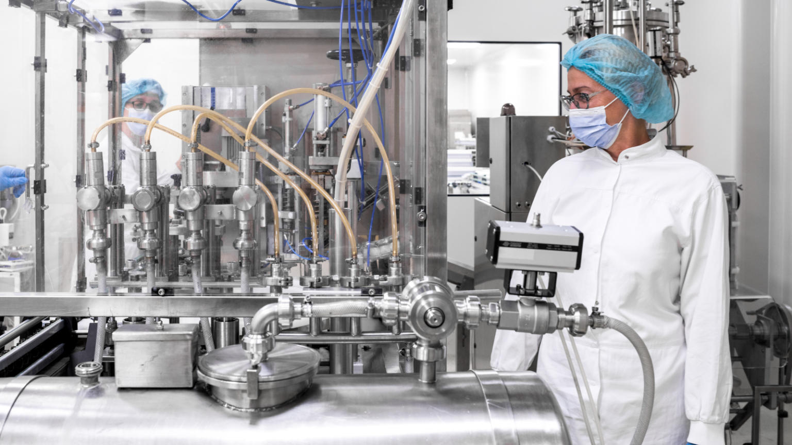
I need to know which is larger in reality, the round tank manway lid or the metal support post @ (40, 147). -> metal support post
Who is nearer to the camera, the metal support post @ (40, 147) or the round tank manway lid? -> round tank manway lid
What's the depth to the surgical face mask @ (594, 126)? (Unit: m) No need to be exact. -> 2.5
In the actual world, the round tank manway lid @ (267, 368) is how far from the metal support post @ (40, 147)? (Unit: m) No need to be exact. -> 1.0
